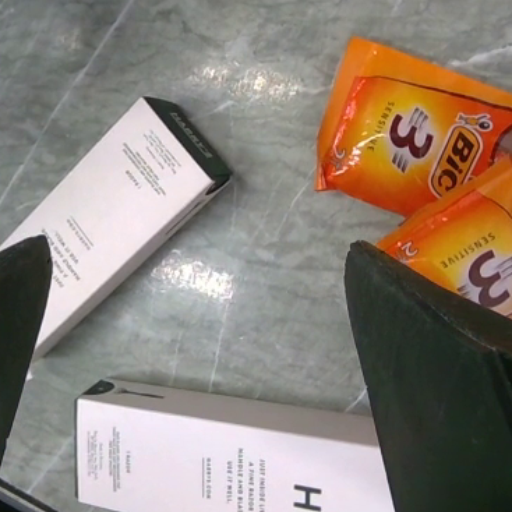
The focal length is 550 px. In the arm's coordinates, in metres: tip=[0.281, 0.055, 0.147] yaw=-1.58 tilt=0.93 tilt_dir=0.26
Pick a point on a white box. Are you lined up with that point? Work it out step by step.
White box: pixel (163, 455)
Where the gripper would land if it went straight down: (298, 222)
Error right in the picture ≈ -0.060 m
Error up in the picture ≈ -0.114 m
Picture right, in the arm's axes = (cos(yaw), sin(yaw)) = (cos(-1.58), sin(-1.58)) = (-0.009, -1.000)
Picture up, in the arm's axes = (-sin(yaw), cos(yaw)) = (1.000, -0.009)
Move = error right * picture right + error up * picture up = -0.060 * (-0.009, -1.000) + (-0.114) * (1.000, -0.009) = (-0.113, 0.061) m
New position = tip + move = (0.281, 0.055) + (-0.113, 0.061) = (0.168, 0.116) m
Distance to move = sqrt((-0.113)^2 + 0.061^2) = 0.128 m
Lined up (within 0.02 m)? 0.128 >= 0.02, so no
